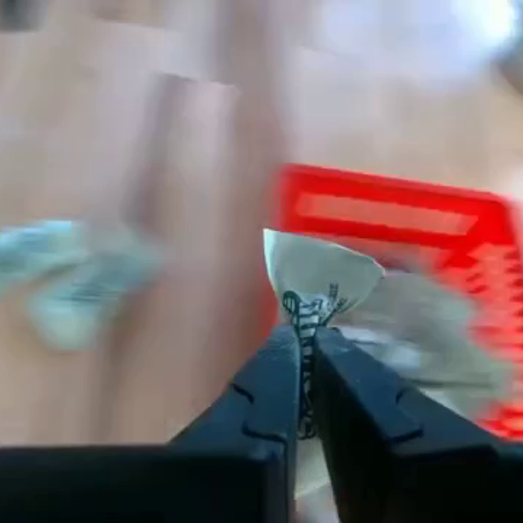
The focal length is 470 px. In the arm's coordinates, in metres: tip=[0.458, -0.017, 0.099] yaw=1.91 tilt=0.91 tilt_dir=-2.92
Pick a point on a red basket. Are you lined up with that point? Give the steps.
Red basket: pixel (490, 276)
Where the gripper would land if lowered vertically: (253, 434)
Error right in the picture ≈ 0.103 m
Error up in the picture ≈ 0.066 m
Picture right, in the arm's axes = (cos(yaw), sin(yaw)) = (cos(1.91), sin(1.91)) = (-0.333, 0.943)
Picture up, in the arm's axes = (-sin(yaw), cos(yaw)) = (-0.943, -0.333)
Move = error right * picture right + error up * picture up = 0.103 * (-0.333, 0.943) + 0.066 * (-0.943, -0.333) = (-0.097, 0.075) m
New position = tip + move = (0.458, -0.017) + (-0.097, 0.075) = (0.361, 0.058) m
Distance to move = sqrt((-0.097)^2 + 0.075^2) = 0.123 m
Lined up (within 0.02 m)? 0.123 >= 0.02, so no
